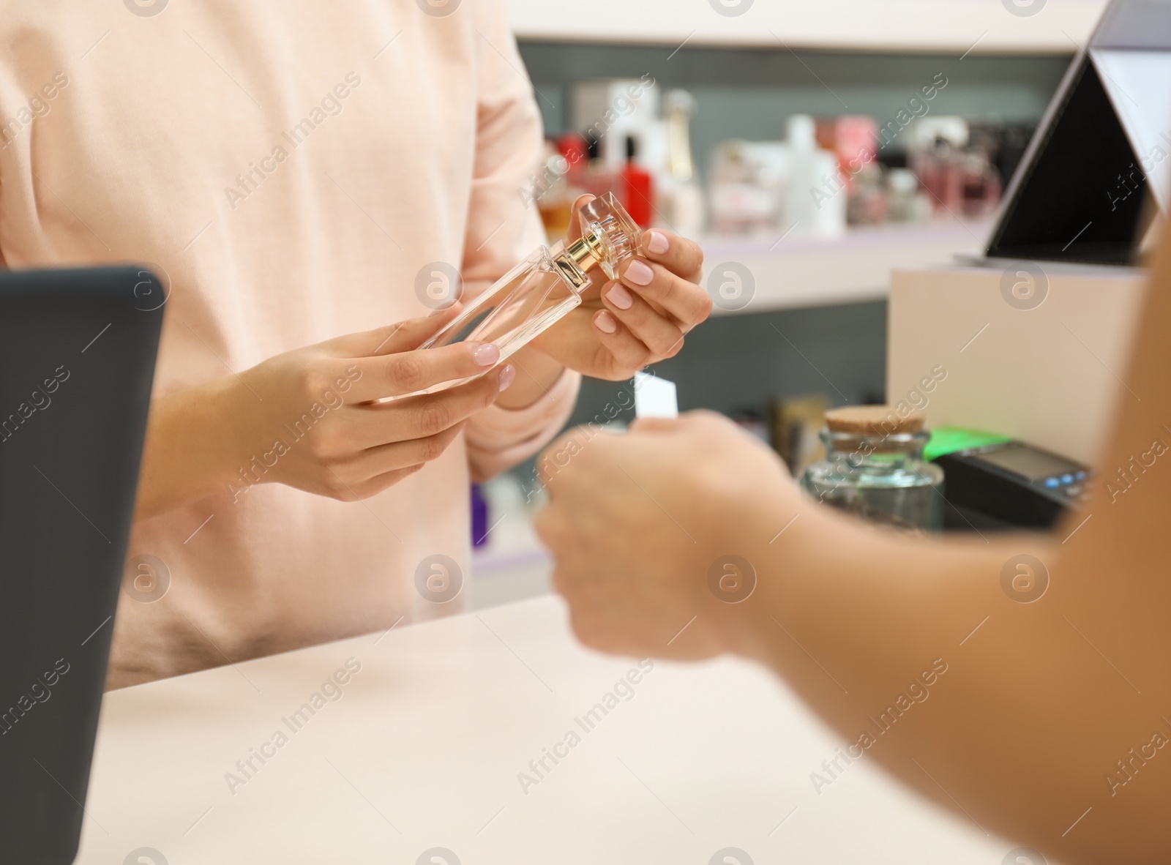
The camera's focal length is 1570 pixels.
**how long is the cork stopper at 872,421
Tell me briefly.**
The true length of the cork stopper at 872,421, not its pixel size, is 0.067 m.

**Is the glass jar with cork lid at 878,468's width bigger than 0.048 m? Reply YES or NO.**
YES

